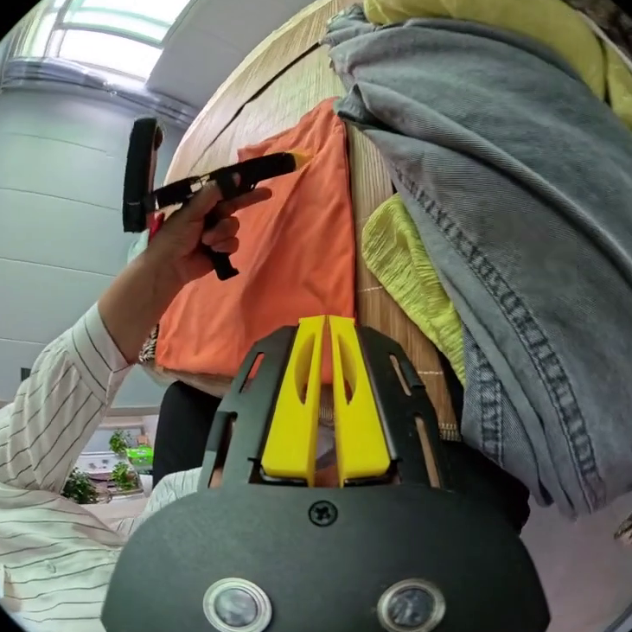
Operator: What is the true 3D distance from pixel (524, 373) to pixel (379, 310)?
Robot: About 4.6 in
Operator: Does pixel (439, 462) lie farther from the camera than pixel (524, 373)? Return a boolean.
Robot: False
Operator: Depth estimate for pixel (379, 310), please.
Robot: About 7.4 in
